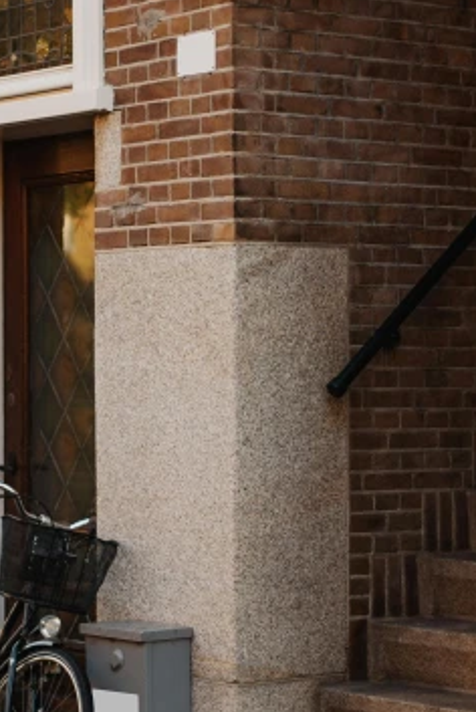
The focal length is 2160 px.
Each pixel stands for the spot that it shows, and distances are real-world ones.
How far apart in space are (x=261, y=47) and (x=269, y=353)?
1052 mm

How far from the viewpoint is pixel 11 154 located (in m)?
9.02

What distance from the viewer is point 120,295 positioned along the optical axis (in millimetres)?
7806

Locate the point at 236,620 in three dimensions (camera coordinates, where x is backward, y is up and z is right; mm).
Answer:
(-7262, -889, -3)

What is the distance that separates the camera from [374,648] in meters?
7.66

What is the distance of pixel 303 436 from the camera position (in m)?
7.47

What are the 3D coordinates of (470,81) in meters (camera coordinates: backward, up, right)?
(-8.20, 1.03, 0.88)

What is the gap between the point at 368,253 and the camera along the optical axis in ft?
25.4

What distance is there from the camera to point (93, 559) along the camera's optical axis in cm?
747

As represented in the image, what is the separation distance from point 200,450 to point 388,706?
1074mm

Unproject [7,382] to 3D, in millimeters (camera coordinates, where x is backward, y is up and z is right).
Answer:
(-8986, -109, -963)

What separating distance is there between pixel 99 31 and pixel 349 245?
123 centimetres

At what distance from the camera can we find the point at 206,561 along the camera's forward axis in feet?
24.2

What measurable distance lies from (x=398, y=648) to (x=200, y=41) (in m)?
2.23

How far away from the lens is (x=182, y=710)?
291 inches

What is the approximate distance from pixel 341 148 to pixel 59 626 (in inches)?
77.1

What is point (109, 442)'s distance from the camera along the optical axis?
7.84 m

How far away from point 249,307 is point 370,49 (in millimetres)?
1131
